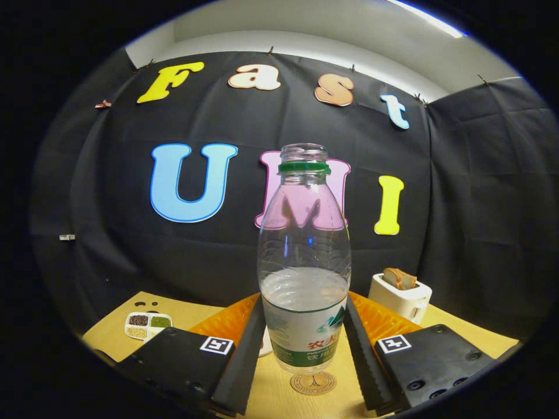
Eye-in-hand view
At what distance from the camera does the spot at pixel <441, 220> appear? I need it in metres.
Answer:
The depth is 0.757 metres.
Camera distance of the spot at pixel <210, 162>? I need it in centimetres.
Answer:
I'd say 58.3 centimetres.
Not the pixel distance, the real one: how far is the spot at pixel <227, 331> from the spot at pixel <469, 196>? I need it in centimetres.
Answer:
The distance is about 113.6 centimetres.
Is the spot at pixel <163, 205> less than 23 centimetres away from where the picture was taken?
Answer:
nope
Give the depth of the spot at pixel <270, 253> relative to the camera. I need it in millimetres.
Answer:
105 millimetres or so.
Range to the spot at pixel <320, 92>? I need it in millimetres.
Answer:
Maybe 693 millimetres.
